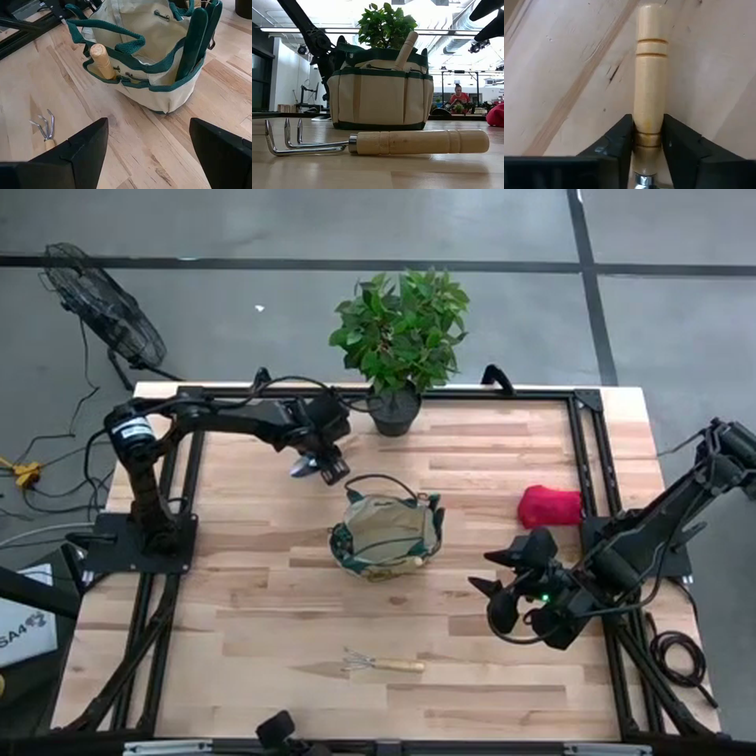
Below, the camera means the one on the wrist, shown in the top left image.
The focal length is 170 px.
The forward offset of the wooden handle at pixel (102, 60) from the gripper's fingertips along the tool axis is 10.6 centimeters.
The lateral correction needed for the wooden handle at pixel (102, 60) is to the left.
